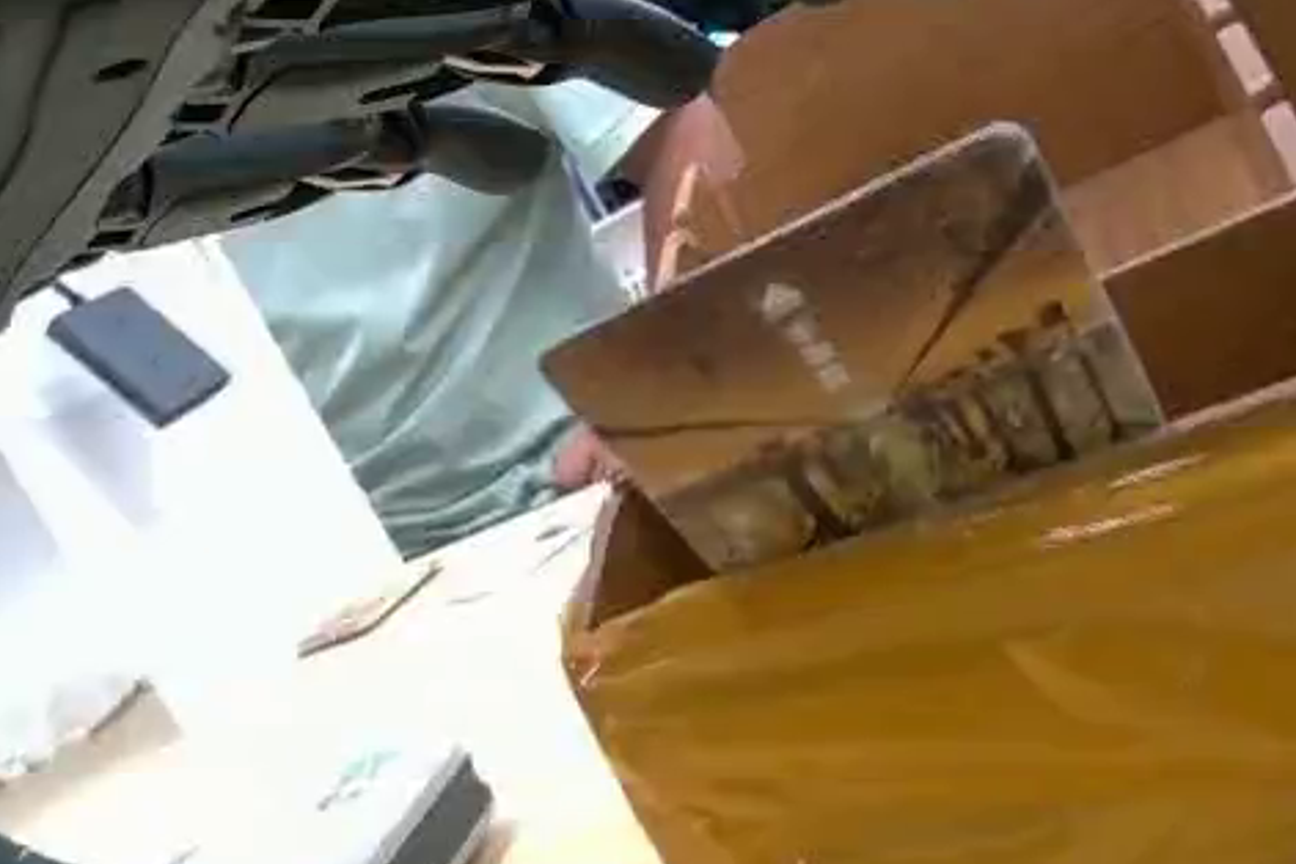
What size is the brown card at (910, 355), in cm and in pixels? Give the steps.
Real span ~ 5.4 cm
Edge pixels: (640, 486), (1089, 269)
Span in the image = sqrt((1089 - 640)**2 + (486 - 269)**2) = 499 px
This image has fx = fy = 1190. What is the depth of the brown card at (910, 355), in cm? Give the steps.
Distance = focal length * real span / span in the image = 1190 * 5.4 / 499 = 12.9 cm
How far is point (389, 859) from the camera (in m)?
0.259
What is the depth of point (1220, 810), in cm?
13.4
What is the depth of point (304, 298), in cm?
99.7
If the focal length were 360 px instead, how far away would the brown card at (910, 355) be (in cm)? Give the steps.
Distance = focal length * real span / span in the image = 360 * 5.4 / 499 = 3.9 cm
